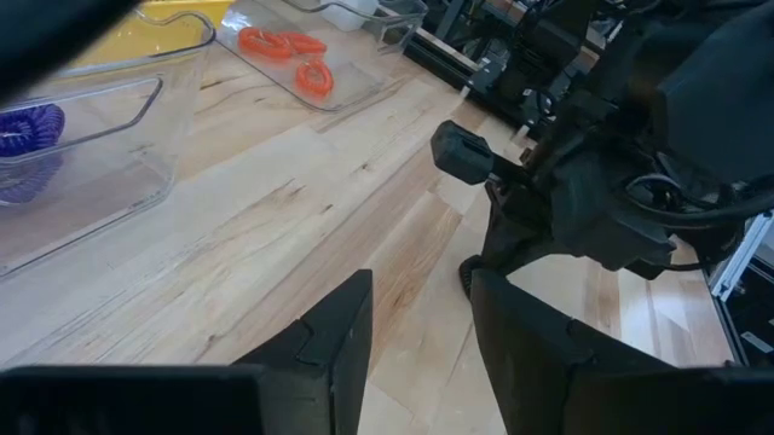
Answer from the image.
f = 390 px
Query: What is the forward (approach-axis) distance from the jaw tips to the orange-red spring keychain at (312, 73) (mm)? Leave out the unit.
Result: 379
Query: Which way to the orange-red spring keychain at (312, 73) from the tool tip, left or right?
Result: left
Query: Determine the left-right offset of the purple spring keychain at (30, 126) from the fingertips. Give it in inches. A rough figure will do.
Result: left 8
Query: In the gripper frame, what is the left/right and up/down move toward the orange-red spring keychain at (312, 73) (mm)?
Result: left 99, up 63
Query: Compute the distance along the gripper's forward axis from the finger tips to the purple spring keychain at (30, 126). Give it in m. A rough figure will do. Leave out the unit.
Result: 0.13
